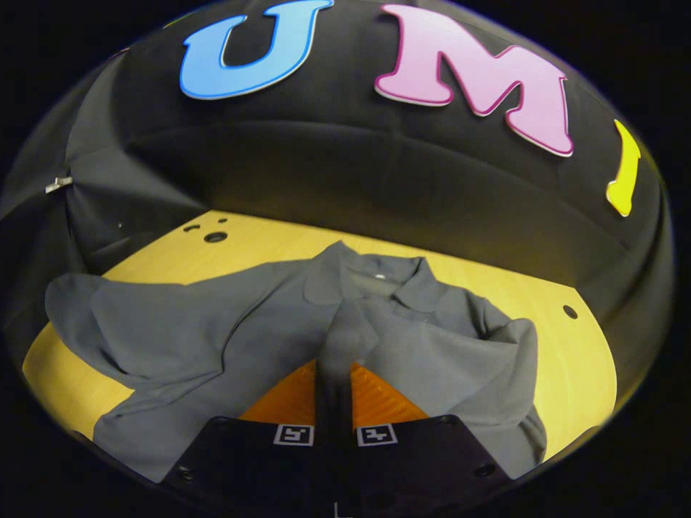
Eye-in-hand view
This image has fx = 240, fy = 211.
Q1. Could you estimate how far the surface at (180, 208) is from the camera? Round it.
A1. Approximately 48 cm.

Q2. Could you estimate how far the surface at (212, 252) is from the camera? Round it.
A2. Approximately 39 cm.

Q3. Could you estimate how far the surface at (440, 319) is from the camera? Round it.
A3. Approximately 30 cm.

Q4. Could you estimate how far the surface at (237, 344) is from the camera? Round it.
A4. Approximately 22 cm.

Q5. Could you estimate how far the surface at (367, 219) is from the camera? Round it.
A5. Approximately 46 cm.

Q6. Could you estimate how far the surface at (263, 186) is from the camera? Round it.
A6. Approximately 43 cm.

